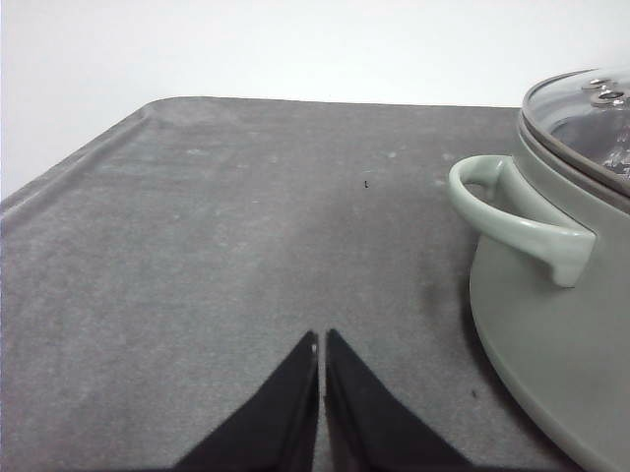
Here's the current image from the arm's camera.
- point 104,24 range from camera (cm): 67.6
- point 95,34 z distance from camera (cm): 68.5
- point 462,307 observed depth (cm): 31.5
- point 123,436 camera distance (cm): 23.0
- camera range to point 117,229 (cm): 39.5
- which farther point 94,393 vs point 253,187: point 253,187
